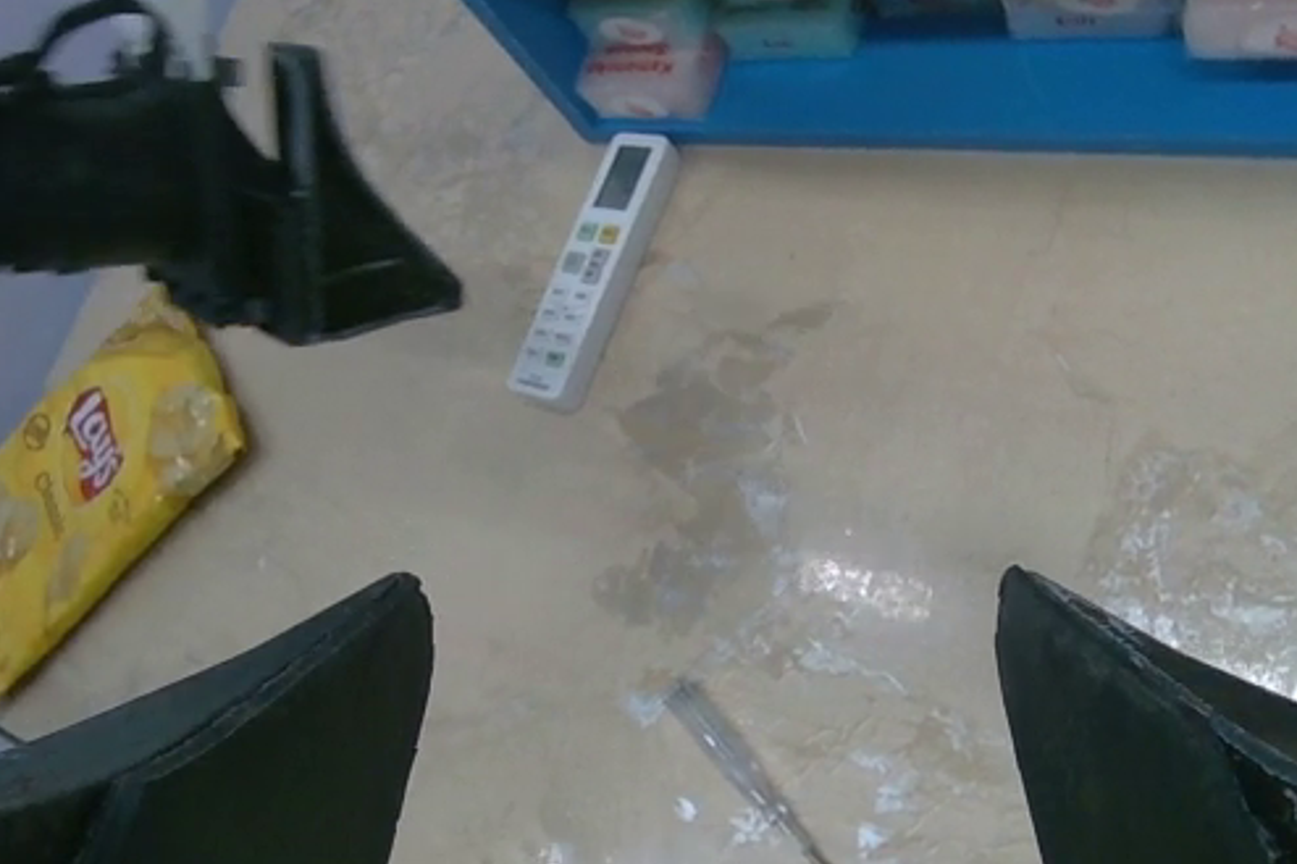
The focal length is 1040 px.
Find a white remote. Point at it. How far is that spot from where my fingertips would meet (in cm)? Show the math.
Where the fingertips would meet: at (709, 594), depth ~ 14.9 cm
White remote: at (620, 216), depth ~ 51.8 cm
Forward = object depth - fingertip depth = 51.8 - 14.9 = 36.9 cm
Right of the fingertips ~ -4.8 cm
Down from the fingertips ~ -14.5 cm
Total distance = sqrt(forward**2 + right**2 + down**2) = sqrt(36.9**2 + (-4.8)**2 + (-14.5)**2) = 39.9 cm
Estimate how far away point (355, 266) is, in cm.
37.9
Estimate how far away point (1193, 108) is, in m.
0.42
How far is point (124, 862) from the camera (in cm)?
7.2
